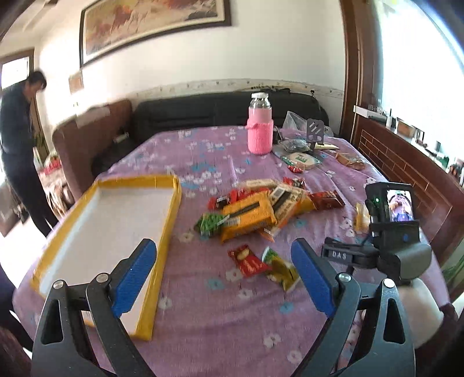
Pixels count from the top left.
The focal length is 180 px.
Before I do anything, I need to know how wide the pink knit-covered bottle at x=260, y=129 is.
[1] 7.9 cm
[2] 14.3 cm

1

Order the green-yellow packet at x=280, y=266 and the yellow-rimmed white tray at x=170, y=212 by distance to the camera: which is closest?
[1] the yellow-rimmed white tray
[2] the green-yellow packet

2

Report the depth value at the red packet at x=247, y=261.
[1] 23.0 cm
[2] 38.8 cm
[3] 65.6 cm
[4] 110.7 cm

1

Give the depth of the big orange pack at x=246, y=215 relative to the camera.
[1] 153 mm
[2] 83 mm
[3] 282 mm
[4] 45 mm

3

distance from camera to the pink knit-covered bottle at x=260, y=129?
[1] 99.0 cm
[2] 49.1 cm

2

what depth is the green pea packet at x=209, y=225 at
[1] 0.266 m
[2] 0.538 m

1

